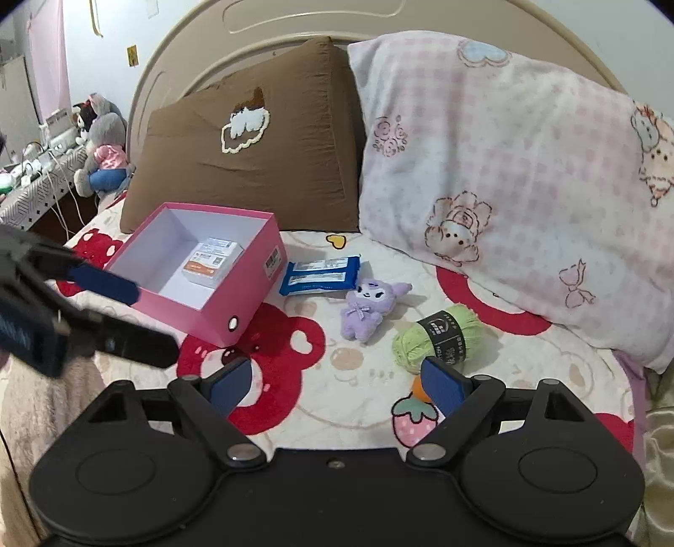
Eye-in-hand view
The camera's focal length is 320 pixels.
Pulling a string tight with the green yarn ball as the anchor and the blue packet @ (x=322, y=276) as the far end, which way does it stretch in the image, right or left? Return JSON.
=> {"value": "left"}
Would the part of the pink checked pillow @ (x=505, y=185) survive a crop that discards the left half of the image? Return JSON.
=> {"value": "yes"}
